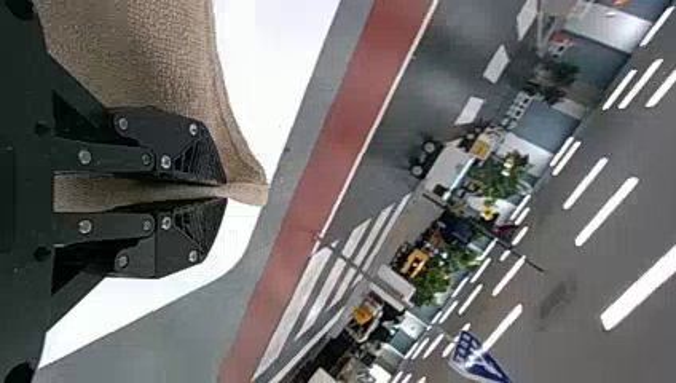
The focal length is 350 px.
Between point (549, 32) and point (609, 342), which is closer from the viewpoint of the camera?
point (609, 342)

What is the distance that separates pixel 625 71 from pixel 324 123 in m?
13.08

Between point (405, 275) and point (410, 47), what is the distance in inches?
277.79

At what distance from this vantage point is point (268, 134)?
0.38 metres

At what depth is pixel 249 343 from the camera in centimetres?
354.0

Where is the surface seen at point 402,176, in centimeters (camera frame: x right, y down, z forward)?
(88.2, -20.5, 515.8)

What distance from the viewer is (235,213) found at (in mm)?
406

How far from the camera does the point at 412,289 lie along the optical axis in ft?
23.08

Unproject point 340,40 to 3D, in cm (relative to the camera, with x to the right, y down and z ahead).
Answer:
(-1.5, -79.0, 182.6)

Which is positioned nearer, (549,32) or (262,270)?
(262,270)

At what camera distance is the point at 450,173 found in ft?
15.78

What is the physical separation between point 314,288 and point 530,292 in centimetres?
399.7

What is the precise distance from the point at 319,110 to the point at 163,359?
1865 millimetres

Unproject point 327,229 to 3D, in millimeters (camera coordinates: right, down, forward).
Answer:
(-160, 400, 3568)

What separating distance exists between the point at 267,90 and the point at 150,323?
1970 millimetres

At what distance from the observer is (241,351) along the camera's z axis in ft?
11.36

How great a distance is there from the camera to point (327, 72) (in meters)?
1.90

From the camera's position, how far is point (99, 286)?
29.6 cm

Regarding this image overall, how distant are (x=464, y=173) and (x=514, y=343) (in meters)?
2.71

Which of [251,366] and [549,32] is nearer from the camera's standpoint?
[251,366]

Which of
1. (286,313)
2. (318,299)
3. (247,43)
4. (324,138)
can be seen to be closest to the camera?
(247,43)

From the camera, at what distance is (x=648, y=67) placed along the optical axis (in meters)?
8.57

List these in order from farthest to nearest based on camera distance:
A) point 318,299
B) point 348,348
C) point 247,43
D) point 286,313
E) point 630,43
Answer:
point 630,43, point 348,348, point 318,299, point 286,313, point 247,43
